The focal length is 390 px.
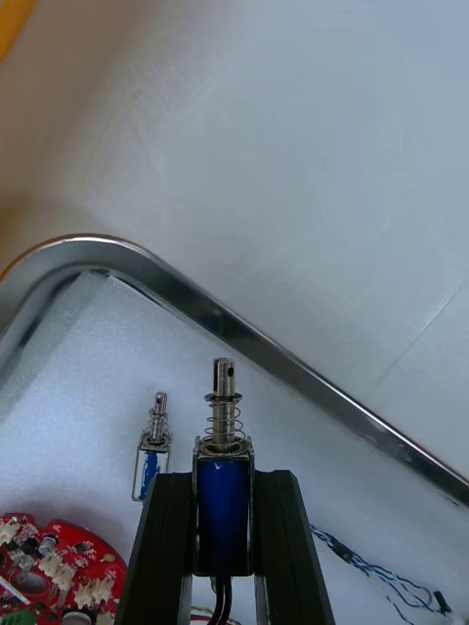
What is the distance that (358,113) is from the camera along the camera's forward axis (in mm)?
163

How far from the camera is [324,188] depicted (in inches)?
6.70

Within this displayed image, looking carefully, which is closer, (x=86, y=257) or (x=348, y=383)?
(x=86, y=257)

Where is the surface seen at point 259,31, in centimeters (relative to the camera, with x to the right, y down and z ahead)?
(1.3, -10.7, 14.9)

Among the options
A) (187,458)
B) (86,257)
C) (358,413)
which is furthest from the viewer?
(187,458)

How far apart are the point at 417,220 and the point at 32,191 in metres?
0.171

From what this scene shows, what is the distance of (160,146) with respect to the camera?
0.514 feet

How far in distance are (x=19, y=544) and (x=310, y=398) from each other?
159 millimetres

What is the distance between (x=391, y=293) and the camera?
18.9cm

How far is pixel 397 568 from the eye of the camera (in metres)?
0.239

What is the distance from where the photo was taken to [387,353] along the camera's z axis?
0.653ft

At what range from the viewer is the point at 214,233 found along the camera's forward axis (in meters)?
0.170

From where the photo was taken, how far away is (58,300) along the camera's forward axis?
0.160 metres

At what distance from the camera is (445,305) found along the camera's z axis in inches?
7.70

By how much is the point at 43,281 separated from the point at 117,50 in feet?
0.303

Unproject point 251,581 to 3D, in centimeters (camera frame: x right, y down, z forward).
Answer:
(1.6, 16.7, 22.7)

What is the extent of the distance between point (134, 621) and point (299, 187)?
0.155 meters

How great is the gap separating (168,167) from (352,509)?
211 millimetres

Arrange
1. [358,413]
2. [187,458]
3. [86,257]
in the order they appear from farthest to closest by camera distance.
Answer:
[187,458]
[358,413]
[86,257]

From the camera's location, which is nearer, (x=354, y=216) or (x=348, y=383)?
(x=354, y=216)

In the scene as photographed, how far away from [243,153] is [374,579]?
0.867ft

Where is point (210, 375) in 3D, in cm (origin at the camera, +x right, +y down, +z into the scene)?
(-0.7, 3.5, 18.7)

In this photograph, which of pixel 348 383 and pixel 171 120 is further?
pixel 348 383
